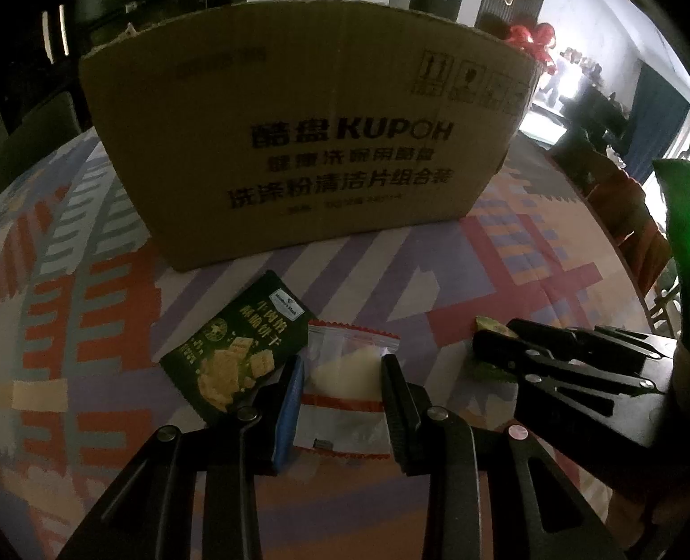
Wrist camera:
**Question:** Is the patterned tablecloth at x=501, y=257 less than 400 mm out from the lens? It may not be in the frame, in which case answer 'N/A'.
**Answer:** yes

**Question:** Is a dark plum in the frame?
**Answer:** no

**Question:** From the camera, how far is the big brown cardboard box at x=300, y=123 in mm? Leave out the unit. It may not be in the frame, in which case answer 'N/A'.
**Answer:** 103

